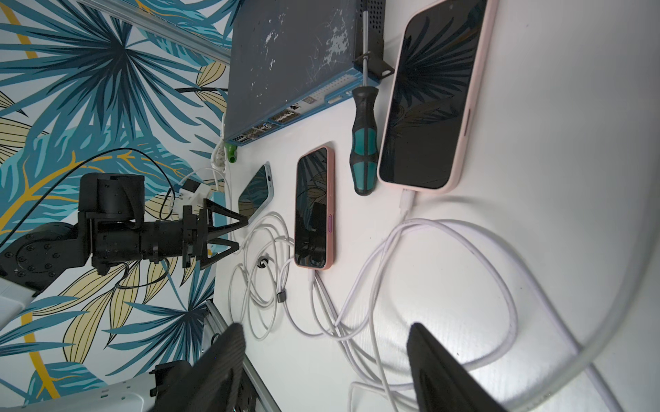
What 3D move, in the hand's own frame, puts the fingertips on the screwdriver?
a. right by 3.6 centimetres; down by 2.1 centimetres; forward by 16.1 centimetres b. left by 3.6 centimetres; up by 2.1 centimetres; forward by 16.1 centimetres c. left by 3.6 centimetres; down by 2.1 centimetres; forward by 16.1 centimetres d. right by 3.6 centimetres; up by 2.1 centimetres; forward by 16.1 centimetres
d.
